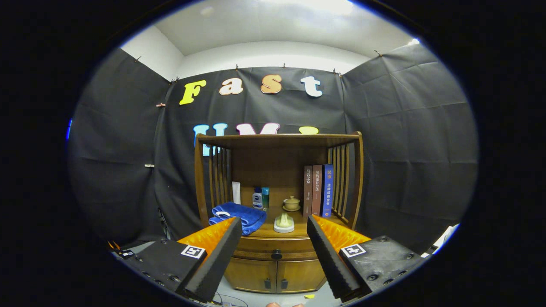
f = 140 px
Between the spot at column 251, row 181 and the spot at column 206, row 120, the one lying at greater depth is the spot at column 206, row 120.
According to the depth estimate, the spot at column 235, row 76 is 127.8 cm from the camera.
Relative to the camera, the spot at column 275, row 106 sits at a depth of 122.3 cm.
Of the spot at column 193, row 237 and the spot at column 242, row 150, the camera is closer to the spot at column 193, row 237.
